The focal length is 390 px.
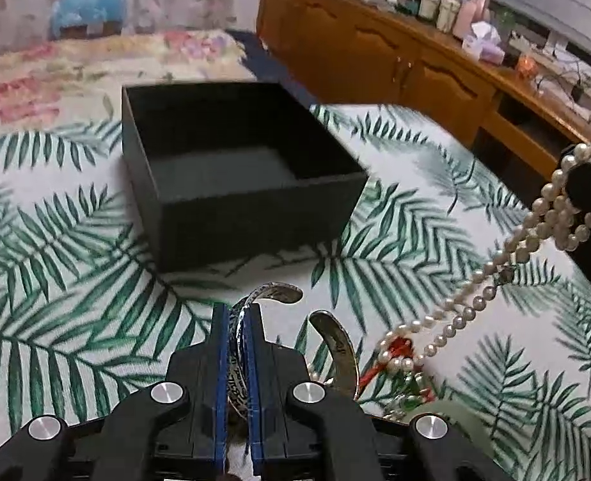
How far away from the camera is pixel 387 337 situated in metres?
0.225

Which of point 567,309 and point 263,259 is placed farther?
point 567,309

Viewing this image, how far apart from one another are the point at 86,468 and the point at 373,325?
7.47 inches

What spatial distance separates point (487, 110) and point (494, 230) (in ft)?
3.306

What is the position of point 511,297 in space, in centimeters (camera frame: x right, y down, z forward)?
(17.4, 4.7, 28.0)

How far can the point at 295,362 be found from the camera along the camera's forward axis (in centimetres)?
9.3

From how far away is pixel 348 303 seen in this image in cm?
23.6

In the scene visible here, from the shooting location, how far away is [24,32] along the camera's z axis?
138.6 cm

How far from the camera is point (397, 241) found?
0.288 metres

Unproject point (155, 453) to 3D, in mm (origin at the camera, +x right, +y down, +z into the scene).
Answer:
(-25, 42, 65)

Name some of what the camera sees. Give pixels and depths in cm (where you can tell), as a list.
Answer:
- silver bangle [265, 291]
- wooden cabinet [398, 51]: 137.3 cm
- open black box [238, 173]: 29.7 cm

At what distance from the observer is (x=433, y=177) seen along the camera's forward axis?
1.216 feet

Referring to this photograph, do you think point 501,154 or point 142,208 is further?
point 501,154

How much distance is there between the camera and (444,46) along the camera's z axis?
1202mm

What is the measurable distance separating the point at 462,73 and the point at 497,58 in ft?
0.640

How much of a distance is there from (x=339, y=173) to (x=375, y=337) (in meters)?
0.107

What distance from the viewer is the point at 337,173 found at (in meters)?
0.258

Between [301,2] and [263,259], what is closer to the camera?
[263,259]
